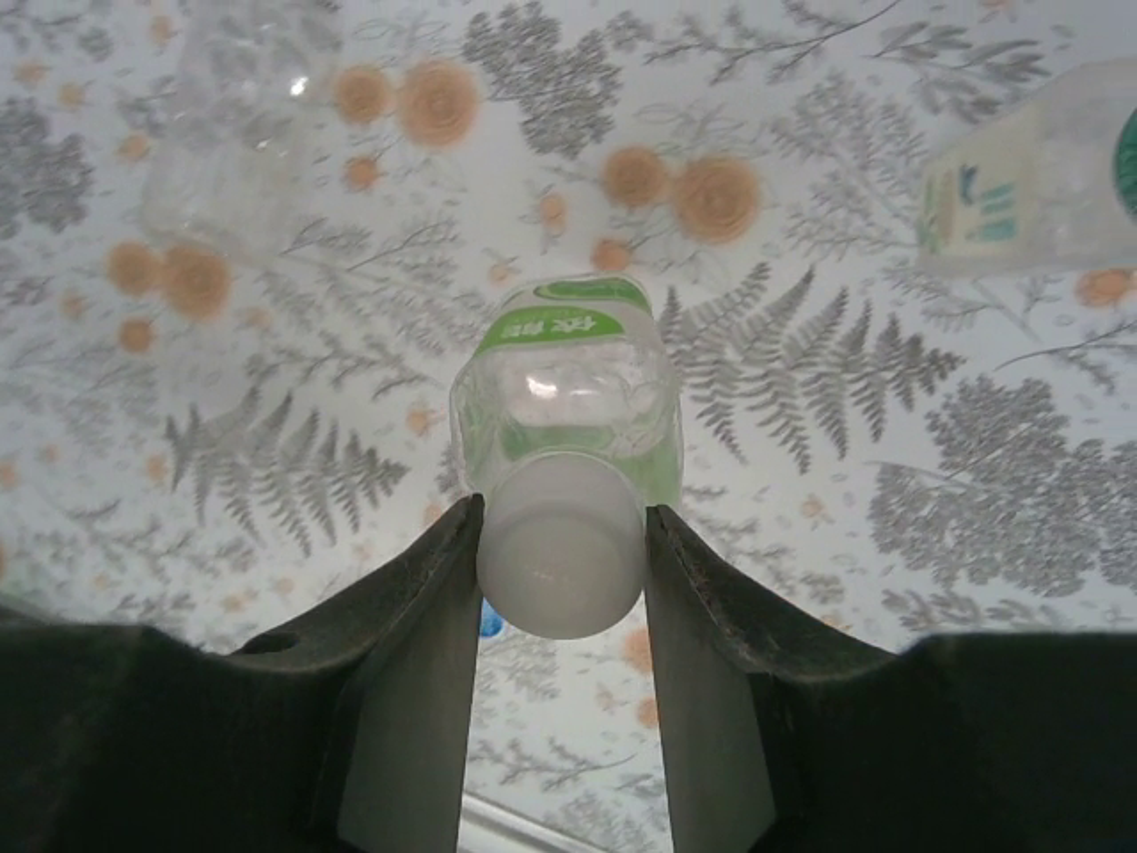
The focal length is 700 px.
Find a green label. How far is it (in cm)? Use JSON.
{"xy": [542, 324], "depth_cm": 17.2}
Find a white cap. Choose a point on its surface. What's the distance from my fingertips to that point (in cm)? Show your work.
Where the fingertips would meet: at (563, 513), depth ≈ 14.9 cm
White cap: at (562, 550), depth ≈ 13.0 cm
Forward = object depth − fingertip depth = 13.0 − 14.9 = -1.9 cm
Right of the fingertips ≈ 0.0 cm
Down from the fingertips ≈ 0.4 cm
Distance = √(forward² + right² + down²) = √((-1.9)² + 0.0² + 0.4²) = 1.9 cm
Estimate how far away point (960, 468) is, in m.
0.334
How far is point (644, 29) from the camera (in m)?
0.323
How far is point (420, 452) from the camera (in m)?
0.389
